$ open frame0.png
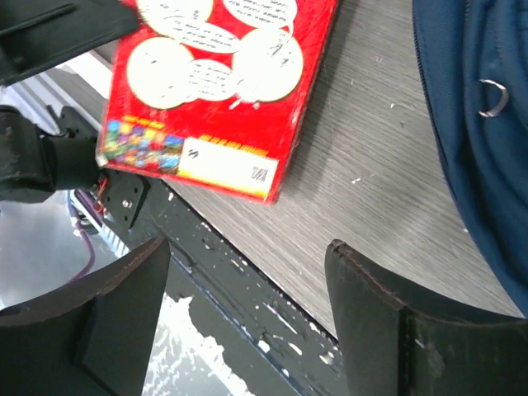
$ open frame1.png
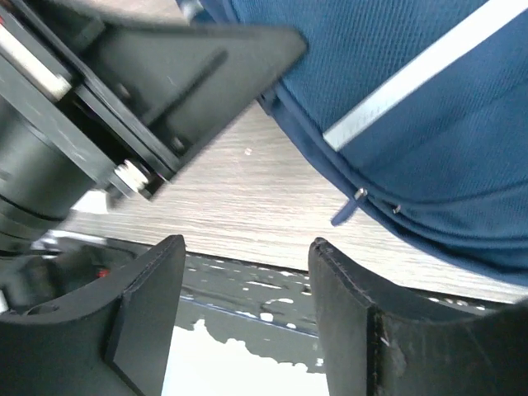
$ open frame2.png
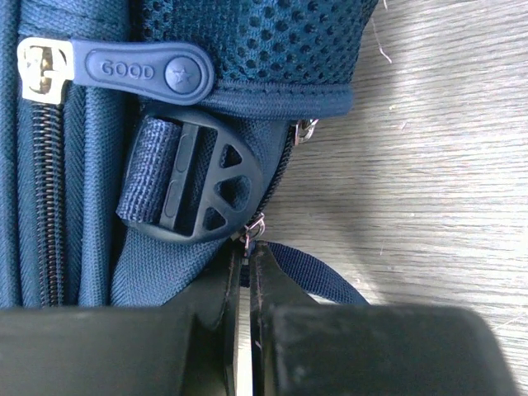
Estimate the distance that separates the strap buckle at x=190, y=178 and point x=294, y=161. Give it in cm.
9.2 centimetres.
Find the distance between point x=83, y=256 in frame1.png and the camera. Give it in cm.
50.2 centimetres.
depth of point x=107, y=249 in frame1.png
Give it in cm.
49.9 centimetres.
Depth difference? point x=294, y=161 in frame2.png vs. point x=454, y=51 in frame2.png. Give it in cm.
3.6 centimetres.
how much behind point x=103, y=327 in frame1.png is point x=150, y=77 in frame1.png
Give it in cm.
7.7 centimetres.
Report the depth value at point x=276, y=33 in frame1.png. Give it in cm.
15.5 centimetres.
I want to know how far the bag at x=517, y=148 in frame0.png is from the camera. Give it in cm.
12.2 centimetres.
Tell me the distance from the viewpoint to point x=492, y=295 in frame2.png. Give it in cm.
15.7 centimetres.
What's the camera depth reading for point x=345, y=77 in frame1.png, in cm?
15.6 centimetres.
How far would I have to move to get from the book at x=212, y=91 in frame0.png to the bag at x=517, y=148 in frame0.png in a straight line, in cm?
17.9 centimetres.
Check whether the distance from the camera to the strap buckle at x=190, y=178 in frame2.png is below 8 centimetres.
No.
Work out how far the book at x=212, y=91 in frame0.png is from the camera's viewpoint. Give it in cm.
24.2 centimetres.
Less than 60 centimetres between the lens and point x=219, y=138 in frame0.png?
Yes.
